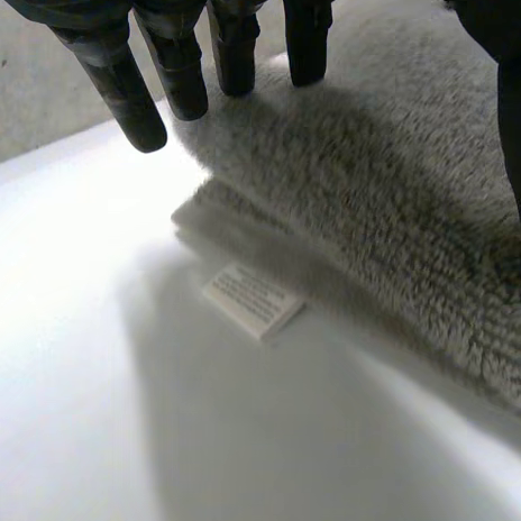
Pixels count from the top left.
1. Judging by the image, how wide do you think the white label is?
4.4 cm
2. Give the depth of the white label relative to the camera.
36.0 cm
